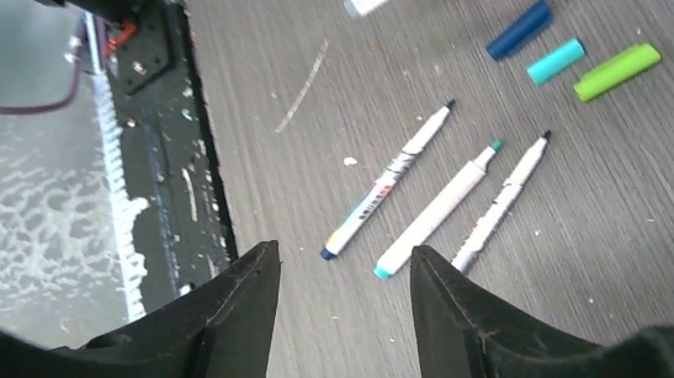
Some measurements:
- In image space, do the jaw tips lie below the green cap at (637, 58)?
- Yep
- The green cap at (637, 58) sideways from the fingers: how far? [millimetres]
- Right 152 millimetres
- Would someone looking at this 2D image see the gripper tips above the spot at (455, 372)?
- Yep
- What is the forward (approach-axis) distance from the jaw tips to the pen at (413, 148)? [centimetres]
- 14 centimetres
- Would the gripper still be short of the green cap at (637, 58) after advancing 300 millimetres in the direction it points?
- Nope
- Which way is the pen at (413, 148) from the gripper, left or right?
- Right
